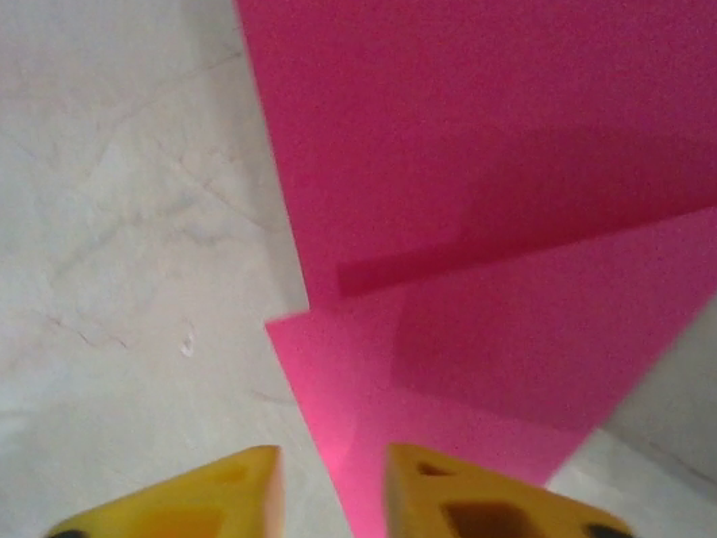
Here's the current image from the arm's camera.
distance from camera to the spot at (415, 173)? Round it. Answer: approx. 5 inches
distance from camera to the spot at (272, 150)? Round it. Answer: approx. 6 inches
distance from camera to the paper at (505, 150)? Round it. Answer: approx. 4 inches
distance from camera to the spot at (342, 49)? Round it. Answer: approx. 5 inches
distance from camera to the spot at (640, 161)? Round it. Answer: approx. 4 inches
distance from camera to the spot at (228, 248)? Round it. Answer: approx. 6 inches
